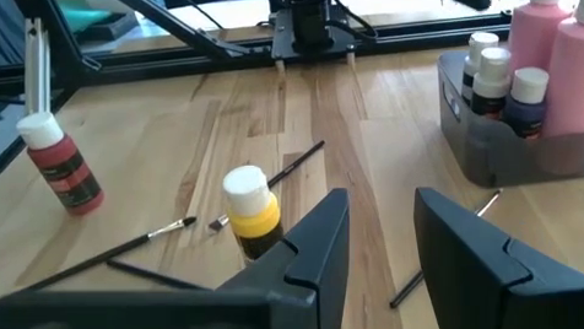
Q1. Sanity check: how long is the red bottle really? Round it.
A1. 10 centimetres

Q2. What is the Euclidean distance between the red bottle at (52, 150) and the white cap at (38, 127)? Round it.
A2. 2 centimetres

